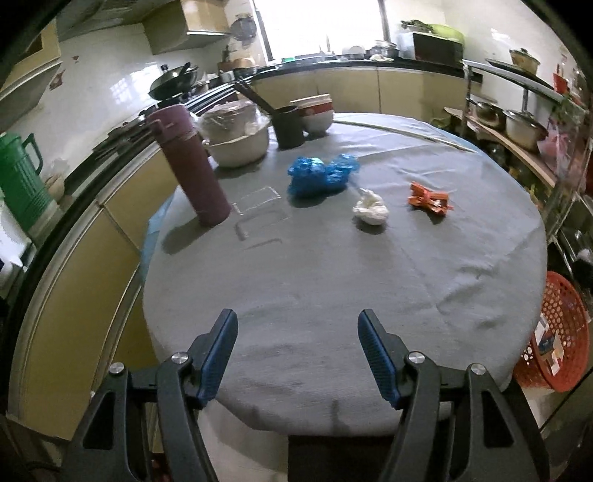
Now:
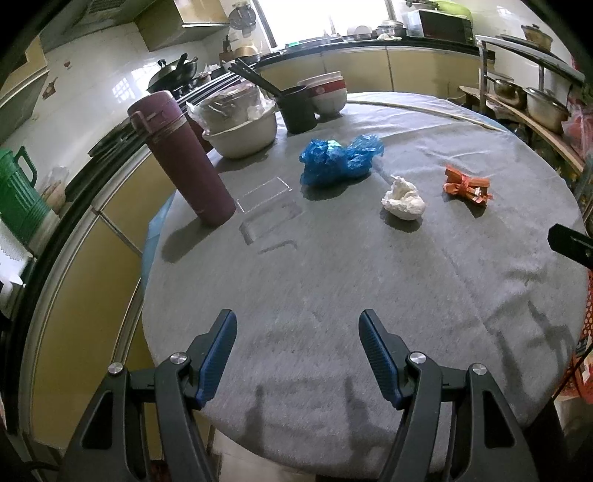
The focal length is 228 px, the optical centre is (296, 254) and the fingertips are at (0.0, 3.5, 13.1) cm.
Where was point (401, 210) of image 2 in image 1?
[368, 216]
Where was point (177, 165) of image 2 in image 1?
[185, 171]
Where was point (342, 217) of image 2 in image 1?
[320, 222]
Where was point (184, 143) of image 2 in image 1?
[192, 152]
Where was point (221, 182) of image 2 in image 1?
[219, 188]
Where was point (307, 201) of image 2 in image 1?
[292, 207]
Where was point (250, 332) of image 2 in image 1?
[241, 313]
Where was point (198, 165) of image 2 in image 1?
[202, 172]
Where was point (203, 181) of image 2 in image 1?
[205, 186]
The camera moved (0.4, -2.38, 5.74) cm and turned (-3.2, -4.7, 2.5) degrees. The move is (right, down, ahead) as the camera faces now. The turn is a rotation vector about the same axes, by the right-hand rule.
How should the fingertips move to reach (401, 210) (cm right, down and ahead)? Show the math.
Match in image 1: (368, 216)
Lens distortion: too large to triangulate
Depth by eye ~ 22.8 cm
Right of the camera ~ 11.6 cm
Down from the camera ~ -4.9 cm
From the fingertips = (right, down, depth) - fingertips = (11.6, -4.9, 22.8) - (0.0, 3.5, 13.1) = (11.6, -8.4, 9.7) cm
If I closed now, would that point be between the fingertips? no
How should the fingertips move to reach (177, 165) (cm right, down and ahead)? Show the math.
Match in image 1: (185, 171)
Lens distortion: large, but it mostly cancels out here
Corrected for the turn = (185, 171) rotated by (3.2, 4.7, -2.5) degrees = (202, 164)
Disparity in x = 202 - 177 = 25 px
Pixels from centre = 202 - 296 = -94 px
Depth = (focal length * move right - pixels from centre * move ahead) / disparity = (228 * 0.4 - (-94) * 5.74) / 25 = (91.2 - (-539.56)) / 25 = 630.76 / 25 = 25.2 cm
Right of the camera ~ -15.4 cm
Down from the camera ~ -11.5 cm
From the fingertips = (right, down, depth) - fingertips = (-15.4, -11.5, 25.2) - (0.0, 3.5, 13.1) = (-15.4, -15.0, 12.1) cm
If I closed now, would that point be between the fingertips? no
